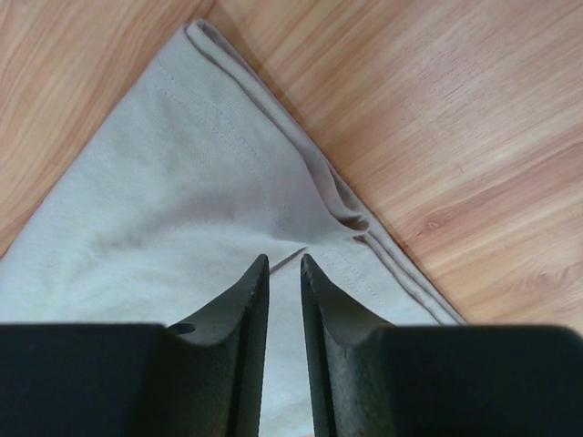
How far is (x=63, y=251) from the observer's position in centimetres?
20.2

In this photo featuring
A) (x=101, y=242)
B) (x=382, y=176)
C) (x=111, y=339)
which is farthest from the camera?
(x=101, y=242)

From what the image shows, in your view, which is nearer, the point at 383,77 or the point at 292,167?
the point at 383,77

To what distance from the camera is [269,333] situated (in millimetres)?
203

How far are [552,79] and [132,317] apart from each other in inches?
9.43

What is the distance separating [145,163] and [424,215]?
12.8 cm

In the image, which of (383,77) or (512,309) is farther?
(512,309)

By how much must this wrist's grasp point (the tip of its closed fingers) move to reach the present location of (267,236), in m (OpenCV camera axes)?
(-0.009, -0.011, 0.020)

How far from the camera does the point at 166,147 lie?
0.515ft

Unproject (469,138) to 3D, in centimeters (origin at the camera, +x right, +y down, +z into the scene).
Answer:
(6.9, -3.0, 13.2)

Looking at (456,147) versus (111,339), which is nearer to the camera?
(111,339)

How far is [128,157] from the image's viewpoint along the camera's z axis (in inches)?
6.41

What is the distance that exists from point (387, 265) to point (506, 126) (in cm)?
7.7

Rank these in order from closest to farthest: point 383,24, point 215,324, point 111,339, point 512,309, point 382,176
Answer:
point 111,339 → point 215,324 → point 383,24 → point 382,176 → point 512,309

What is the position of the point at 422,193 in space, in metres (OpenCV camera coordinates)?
(0.056, -0.010, 0.147)

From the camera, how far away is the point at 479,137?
13.2cm

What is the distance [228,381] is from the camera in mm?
53

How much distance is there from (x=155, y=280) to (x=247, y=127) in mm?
107

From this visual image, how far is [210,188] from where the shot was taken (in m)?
0.163

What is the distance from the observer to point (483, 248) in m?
0.155

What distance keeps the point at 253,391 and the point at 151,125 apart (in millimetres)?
117

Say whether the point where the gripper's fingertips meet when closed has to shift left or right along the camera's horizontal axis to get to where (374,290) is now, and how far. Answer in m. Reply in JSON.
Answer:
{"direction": "right", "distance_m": 0.045}

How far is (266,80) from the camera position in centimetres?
13.5

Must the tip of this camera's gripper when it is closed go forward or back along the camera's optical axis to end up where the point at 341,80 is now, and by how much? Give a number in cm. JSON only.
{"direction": "back", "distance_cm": 1.9}

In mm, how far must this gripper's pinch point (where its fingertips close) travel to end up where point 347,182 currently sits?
44

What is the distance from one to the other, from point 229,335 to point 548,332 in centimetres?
5.1

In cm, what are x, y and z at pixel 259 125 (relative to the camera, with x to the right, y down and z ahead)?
(-1.2, -3.7, 14.4)
